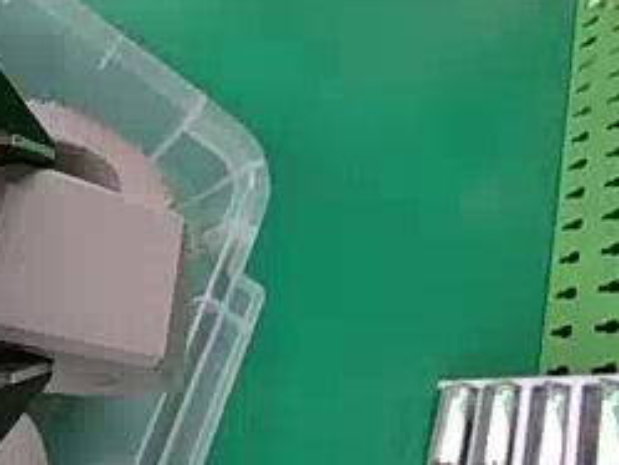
What distance separates pixel 197,205 from the camera? Report lengths in millimeters. 311
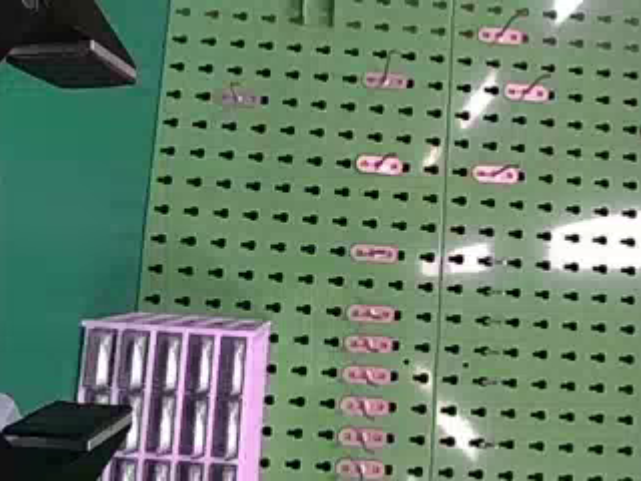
What distance separates pixel 39,359 from the camera? Report lengths in millimeters. 498
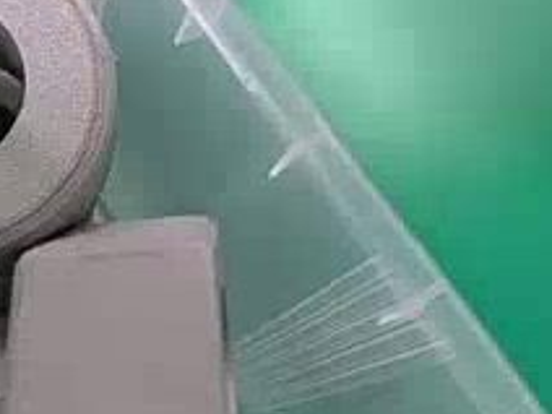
What distance separates pixel 345,126 from the camera? Report lengths in millimeters. 361
